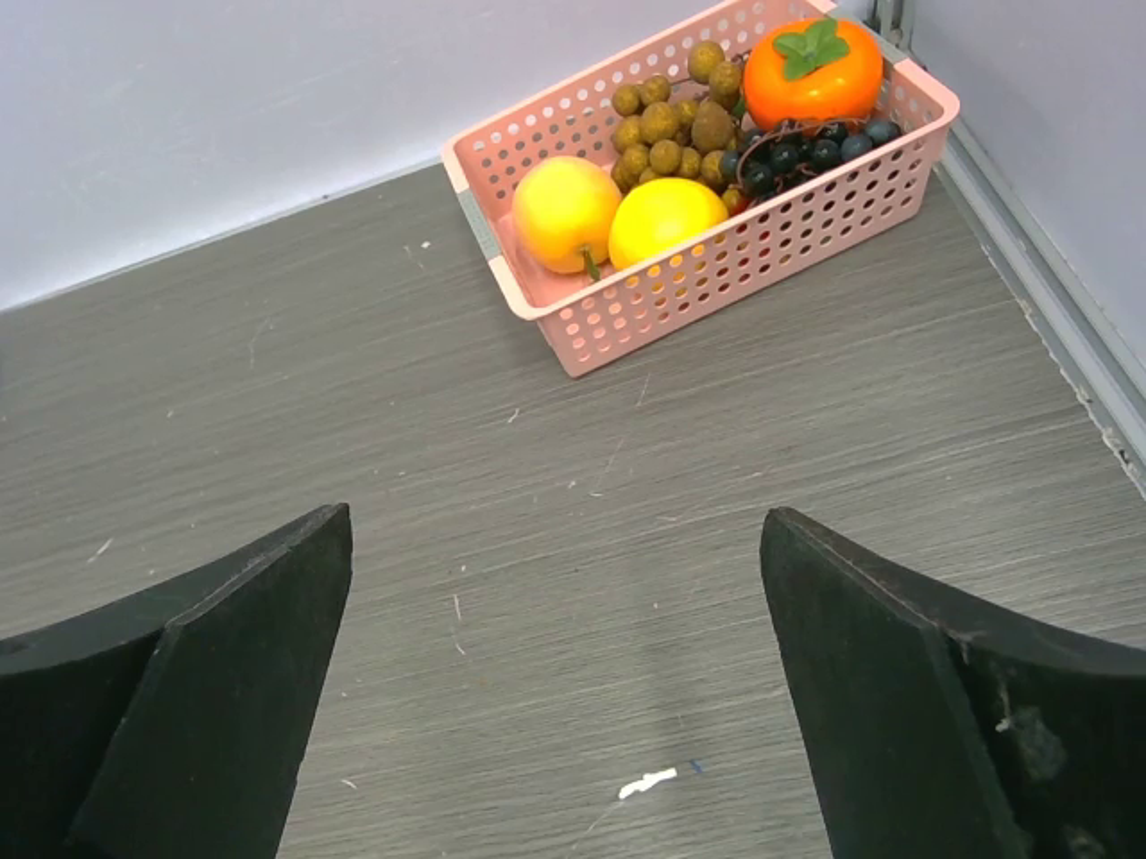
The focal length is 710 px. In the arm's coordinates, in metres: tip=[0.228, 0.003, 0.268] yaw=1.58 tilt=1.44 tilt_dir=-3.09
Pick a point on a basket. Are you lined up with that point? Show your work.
Basket: at (595, 323)
Going straight down, the gripper lands at: (699, 729)
Gap right in the picture: about -0.036 m
Gap up in the picture: about 0.237 m
Picture right, in the arm's axes = (cos(yaw), sin(yaw)) = (cos(1.58), sin(1.58)) = (-0.009, 1.000)
Picture up, in the arm's axes = (-sin(yaw), cos(yaw)) = (-1.000, -0.009)
Move = gap right * picture right + gap up * picture up = -0.036 * (-0.009, 1.000) + 0.237 * (-1.000, -0.009) = (-0.237, -0.038) m
Goal = tip + move = (0.228, 0.003) + (-0.237, -0.038) = (-0.009, -0.035) m
Distance to move = sqrt((-0.237)^2 + (-0.038)^2) = 0.240 m
Lined up (within 0.02 m)? 0.240 >= 0.02, so no
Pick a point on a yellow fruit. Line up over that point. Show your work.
Yellow fruit: at (566, 197)
Going straight down, the gripper lands at: (699, 729)
Gap right in the picture: about -0.048 m
Gap up in the picture: about 0.335 m
Picture right, in the arm's axes = (cos(yaw), sin(yaw)) = (cos(1.58), sin(1.58)) = (-0.009, 1.000)
Picture up, in the arm's axes = (-sin(yaw), cos(yaw)) = (-1.000, -0.009)
Move = gap right * picture right + gap up * picture up = -0.048 * (-0.009, 1.000) + 0.335 * (-1.000, -0.009) = (-0.335, -0.051) m
Goal = tip + move = (0.228, 0.003) + (-0.335, -0.051) = (-0.107, -0.048) m
Distance to move = sqrt((-0.335)^2 + (-0.051)^2) = 0.339 m
Lined up to begin with (within 0.02 m)? 0.339 >= 0.02, so no
